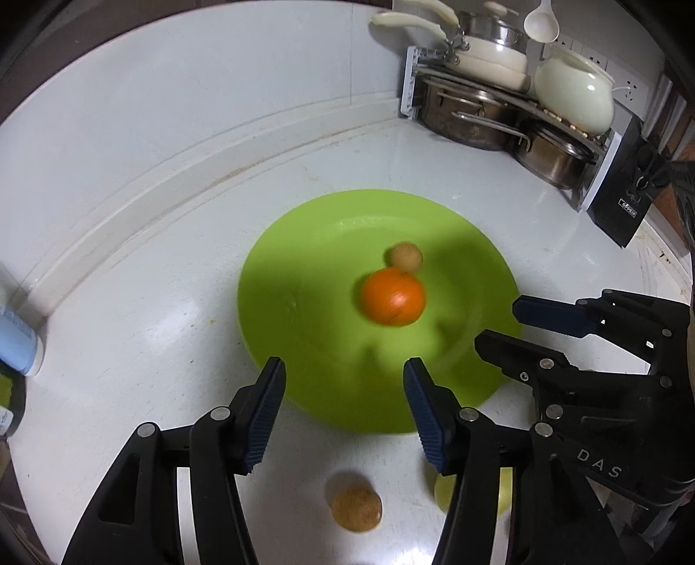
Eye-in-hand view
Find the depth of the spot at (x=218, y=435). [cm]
6 centimeters
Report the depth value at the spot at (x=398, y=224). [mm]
243 millimeters
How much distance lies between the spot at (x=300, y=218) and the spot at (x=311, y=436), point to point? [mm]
178 millimeters
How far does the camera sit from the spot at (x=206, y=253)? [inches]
9 inches
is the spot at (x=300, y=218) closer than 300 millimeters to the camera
yes
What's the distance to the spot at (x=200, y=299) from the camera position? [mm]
203 millimeters
